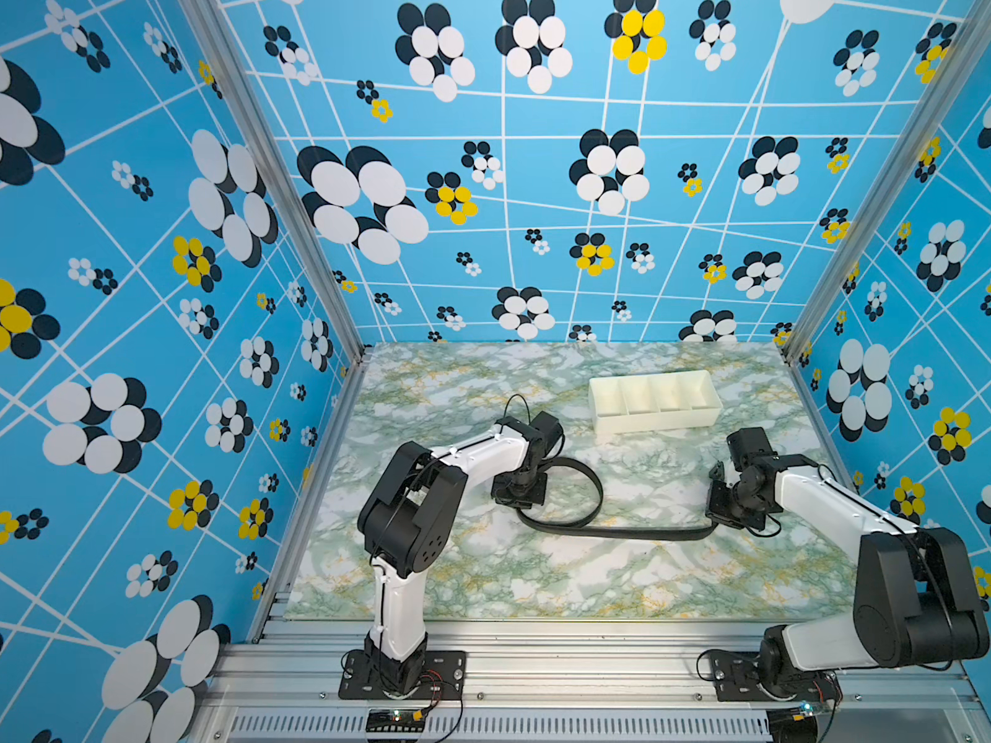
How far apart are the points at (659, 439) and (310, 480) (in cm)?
80.7
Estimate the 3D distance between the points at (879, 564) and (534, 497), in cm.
53.9
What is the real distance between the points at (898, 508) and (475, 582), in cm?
83.4
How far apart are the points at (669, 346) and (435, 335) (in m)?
0.64
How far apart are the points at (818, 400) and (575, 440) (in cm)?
64.0
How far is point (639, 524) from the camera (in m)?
0.93
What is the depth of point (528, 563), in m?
0.88
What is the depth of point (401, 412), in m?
1.10
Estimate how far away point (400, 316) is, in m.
1.19
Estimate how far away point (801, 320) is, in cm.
117.8
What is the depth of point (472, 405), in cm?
111.8
